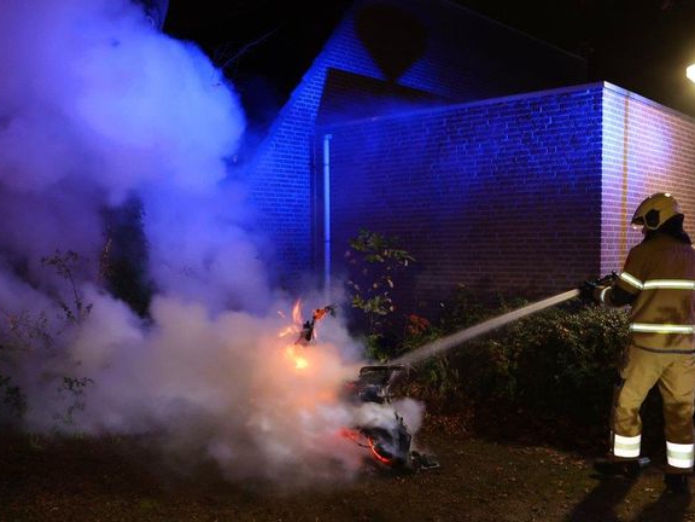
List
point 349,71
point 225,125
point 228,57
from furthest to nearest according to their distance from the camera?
1. point 349,71
2. point 228,57
3. point 225,125

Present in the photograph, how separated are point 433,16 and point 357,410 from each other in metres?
10.4

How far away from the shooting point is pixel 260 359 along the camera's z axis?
6113 mm

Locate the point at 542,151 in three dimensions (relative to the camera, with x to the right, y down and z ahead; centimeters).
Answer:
(243, -136, 820)

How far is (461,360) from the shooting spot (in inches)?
268

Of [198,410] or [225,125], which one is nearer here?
[198,410]

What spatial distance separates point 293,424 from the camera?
5180mm

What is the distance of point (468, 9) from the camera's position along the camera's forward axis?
46.3ft

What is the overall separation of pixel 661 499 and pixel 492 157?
5.06 meters

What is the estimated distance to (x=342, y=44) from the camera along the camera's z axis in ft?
36.1

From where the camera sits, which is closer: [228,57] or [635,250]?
[635,250]

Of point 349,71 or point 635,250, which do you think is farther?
point 349,71

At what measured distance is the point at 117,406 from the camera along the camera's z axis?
19.4 feet

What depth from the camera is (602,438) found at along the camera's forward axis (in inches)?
222

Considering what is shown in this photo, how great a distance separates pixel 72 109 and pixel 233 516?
3.46 meters

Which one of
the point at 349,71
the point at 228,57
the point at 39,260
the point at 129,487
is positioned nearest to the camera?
the point at 129,487

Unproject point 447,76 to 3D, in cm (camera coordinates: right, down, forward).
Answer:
(204, -376, 1350)

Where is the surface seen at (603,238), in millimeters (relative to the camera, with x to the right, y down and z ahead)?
(3046, -266, 7824)

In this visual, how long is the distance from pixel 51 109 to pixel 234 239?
278 centimetres

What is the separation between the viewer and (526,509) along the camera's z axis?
439cm

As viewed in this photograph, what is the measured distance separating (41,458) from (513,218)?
6006 millimetres

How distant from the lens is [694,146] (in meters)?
10.1

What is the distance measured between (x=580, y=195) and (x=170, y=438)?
5411 mm
